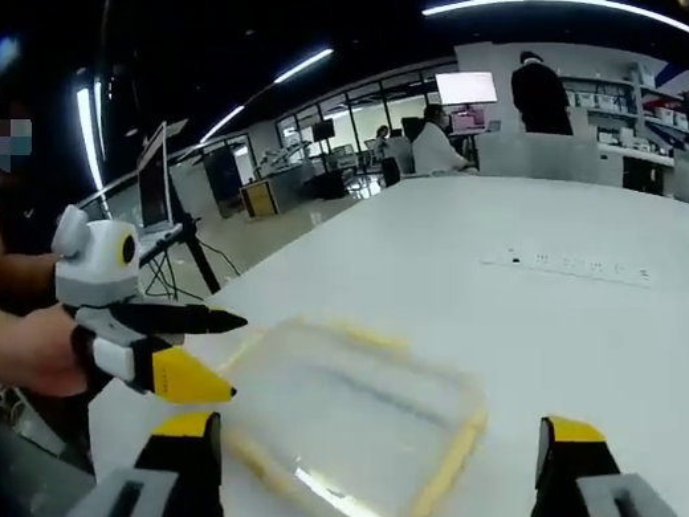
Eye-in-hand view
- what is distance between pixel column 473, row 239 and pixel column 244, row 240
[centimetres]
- Roughly 400.6 centimeters
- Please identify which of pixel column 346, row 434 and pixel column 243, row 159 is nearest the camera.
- Pixel column 346, row 434
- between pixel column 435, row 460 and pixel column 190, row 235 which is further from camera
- Pixel column 190, row 235
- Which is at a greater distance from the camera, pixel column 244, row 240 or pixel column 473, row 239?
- Pixel column 244, row 240
